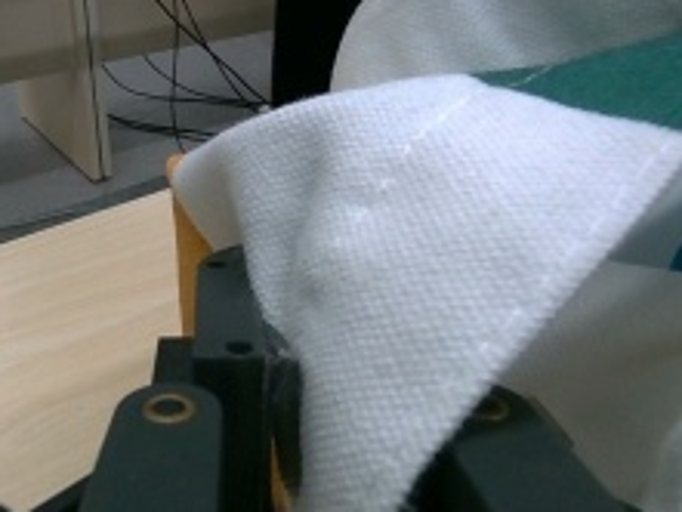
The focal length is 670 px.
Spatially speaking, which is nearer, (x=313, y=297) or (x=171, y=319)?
(x=313, y=297)

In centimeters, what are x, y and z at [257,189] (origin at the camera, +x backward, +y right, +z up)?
(-10.3, -1.3, 1.0)

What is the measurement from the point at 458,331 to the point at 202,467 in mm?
31

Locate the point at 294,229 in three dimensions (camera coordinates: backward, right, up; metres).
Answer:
(-0.096, -0.007, 0.004)

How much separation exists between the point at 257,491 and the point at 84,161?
1.856 m

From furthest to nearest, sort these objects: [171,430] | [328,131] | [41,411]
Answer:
[41,411] → [328,131] → [171,430]

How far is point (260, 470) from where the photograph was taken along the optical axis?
8.2 centimetres

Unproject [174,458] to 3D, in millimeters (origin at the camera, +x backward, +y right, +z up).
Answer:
(-62, -16, -19)

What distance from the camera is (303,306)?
0.087 meters

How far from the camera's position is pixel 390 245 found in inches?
3.28

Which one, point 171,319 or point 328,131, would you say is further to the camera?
point 171,319

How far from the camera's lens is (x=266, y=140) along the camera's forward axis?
0.344ft

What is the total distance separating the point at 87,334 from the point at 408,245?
1.104ft

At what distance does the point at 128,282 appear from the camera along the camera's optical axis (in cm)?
42.2

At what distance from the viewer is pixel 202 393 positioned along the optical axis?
0.072 metres

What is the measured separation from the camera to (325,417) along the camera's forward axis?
77 millimetres

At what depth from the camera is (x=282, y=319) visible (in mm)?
91

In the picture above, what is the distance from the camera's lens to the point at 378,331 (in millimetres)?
78

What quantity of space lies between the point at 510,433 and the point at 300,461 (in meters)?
0.024

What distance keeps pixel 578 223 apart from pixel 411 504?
0.116ft

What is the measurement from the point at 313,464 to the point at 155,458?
0.022m

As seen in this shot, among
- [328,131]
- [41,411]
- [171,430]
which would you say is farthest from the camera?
[41,411]
